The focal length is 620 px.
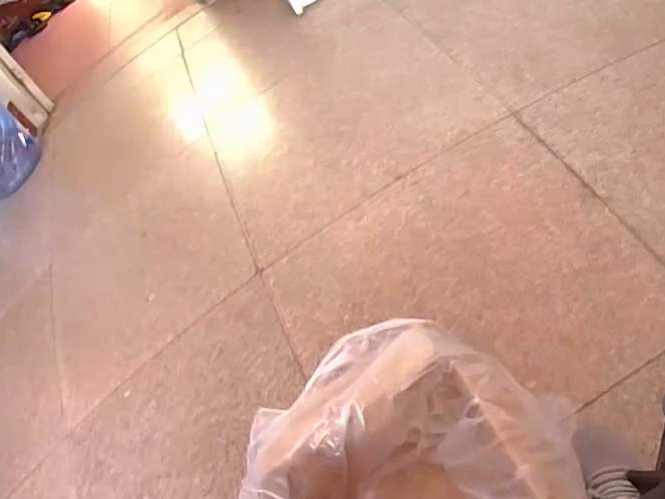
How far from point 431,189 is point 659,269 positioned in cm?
44.6

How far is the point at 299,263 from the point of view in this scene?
1167 mm

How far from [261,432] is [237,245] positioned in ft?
1.743

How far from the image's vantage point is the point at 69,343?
1401mm

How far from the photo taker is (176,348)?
1202 millimetres

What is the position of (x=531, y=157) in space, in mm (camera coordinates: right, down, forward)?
(354, -176, 1083)

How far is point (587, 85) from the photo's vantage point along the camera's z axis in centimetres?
113.5

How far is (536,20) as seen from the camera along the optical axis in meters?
1.320

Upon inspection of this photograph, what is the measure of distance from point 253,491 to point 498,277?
51.7 cm

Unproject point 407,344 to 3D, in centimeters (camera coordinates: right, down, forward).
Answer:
(9.4, 11.9, 75.7)

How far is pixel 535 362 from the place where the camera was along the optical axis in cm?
86.5

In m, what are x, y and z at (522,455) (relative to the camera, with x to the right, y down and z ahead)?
(0.203, 0.223, 0.616)

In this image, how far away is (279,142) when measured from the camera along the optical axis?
1.419m

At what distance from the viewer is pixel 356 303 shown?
106.0cm

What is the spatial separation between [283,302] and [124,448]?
0.434 metres

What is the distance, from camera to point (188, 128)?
5.218ft
